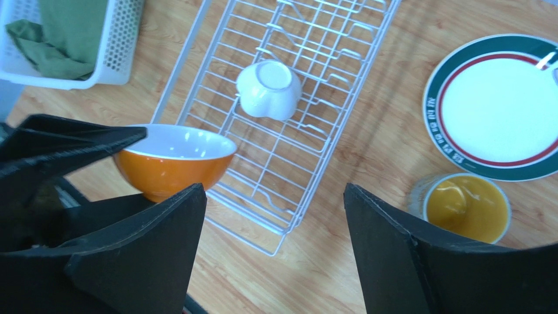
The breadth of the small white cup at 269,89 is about 9.4cm.
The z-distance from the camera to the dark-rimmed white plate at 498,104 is 39.2cm.
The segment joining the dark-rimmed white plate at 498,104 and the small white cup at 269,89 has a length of 32.4cm.
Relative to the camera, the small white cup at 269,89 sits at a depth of 37.6cm.
